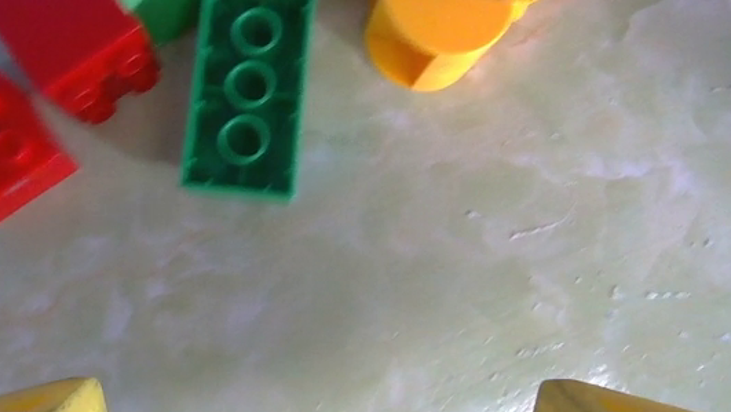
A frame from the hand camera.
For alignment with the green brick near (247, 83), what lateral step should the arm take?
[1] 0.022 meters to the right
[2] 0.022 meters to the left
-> 2
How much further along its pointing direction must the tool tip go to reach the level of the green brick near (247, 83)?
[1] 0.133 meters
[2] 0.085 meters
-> 2
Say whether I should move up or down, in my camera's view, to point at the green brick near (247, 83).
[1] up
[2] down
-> 1
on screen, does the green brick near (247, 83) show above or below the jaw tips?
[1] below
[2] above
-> 2
